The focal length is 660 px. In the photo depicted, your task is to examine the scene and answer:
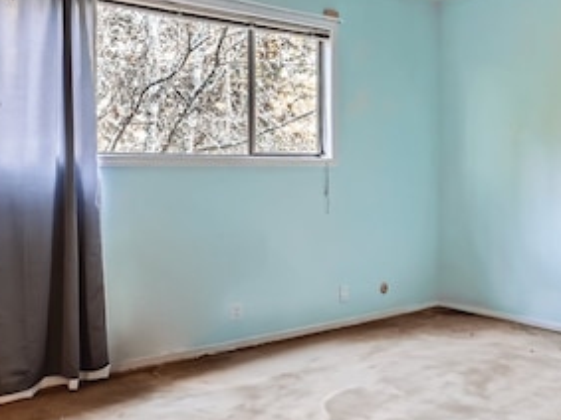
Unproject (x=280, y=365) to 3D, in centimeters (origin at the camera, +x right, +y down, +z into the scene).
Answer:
(-1, 88, 384)

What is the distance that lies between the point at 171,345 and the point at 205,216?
78 cm

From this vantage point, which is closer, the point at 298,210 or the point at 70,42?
the point at 70,42

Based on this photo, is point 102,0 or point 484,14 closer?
point 102,0

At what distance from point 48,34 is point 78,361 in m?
1.64

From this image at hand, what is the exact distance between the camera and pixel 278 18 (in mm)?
4301

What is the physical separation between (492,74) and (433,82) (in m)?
0.47

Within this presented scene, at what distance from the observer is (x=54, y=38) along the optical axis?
3.19 m

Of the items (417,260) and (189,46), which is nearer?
(189,46)

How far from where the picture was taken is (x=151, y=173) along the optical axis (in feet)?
12.2

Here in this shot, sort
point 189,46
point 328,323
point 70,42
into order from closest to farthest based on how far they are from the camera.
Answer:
point 70,42 < point 189,46 < point 328,323

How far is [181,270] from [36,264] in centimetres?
93

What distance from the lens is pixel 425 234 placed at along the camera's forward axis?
5405 millimetres

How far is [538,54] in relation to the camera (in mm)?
4802

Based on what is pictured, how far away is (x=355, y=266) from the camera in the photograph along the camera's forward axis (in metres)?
4.90

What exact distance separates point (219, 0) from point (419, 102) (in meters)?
2.01

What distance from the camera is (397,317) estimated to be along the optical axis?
16.7 ft

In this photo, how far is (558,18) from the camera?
15.3 ft

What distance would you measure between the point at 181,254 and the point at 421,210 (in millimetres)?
2264

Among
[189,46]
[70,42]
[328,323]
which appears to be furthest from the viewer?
[328,323]

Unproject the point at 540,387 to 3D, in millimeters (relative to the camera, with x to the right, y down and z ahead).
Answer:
(1316, 901, 3566)

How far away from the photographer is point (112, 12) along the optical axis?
11.7ft

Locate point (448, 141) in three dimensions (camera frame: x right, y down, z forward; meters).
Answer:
(1.33, -0.55, 5.40)
